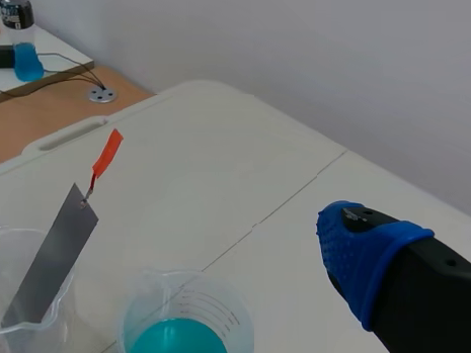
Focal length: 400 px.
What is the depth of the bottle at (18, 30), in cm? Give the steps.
Real span ~ 5.9 cm
Endpoints: (8, 33), (32, 28)
Apparent span = sqrt((32 - 8)**2 + (33 - 28)**2) = 25 px
Distance from the camera = focal length * real span / apparent span = 400 * 5.9 / 25 = 94.4 cm
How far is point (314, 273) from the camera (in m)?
0.43
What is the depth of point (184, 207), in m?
0.47
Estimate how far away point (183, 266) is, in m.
0.42
